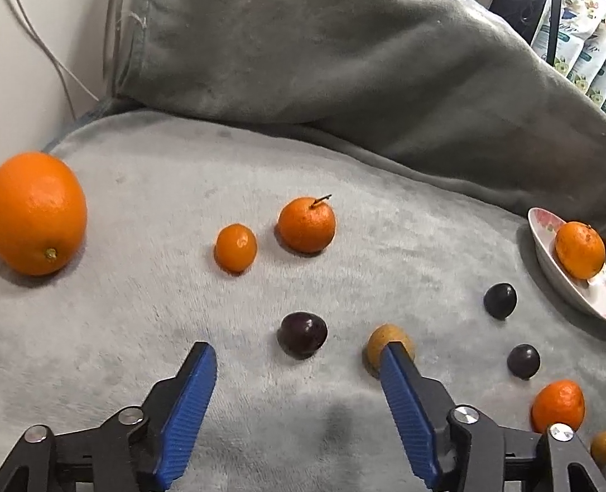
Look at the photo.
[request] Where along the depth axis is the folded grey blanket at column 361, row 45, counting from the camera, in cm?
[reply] 27.0 centimeters
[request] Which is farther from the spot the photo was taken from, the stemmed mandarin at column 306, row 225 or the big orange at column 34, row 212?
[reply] the stemmed mandarin
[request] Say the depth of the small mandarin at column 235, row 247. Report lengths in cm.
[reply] 18.9 centimeters
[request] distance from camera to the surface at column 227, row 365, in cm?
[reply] 15.1 centimeters
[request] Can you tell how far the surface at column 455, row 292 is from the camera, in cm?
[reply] 23.8 centimeters
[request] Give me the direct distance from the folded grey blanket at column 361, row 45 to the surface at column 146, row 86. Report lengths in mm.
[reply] 197 millimeters
